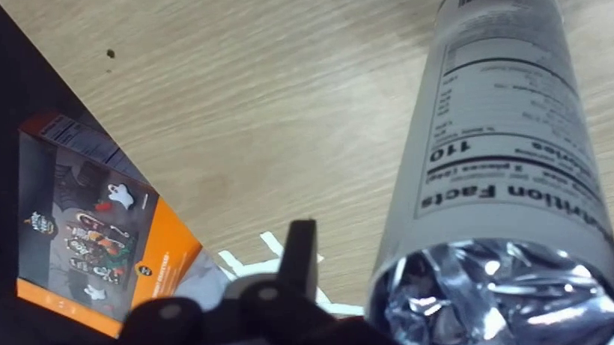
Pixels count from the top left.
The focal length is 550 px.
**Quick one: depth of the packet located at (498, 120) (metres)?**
roughly 0.163 metres

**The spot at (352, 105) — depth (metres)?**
roughly 0.330 metres

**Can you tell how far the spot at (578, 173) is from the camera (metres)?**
roughly 0.147 metres

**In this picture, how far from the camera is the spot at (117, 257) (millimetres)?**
roughly 692 millimetres

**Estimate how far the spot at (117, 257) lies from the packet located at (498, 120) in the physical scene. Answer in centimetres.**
roughly 61.2 centimetres

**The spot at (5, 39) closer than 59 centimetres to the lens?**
no

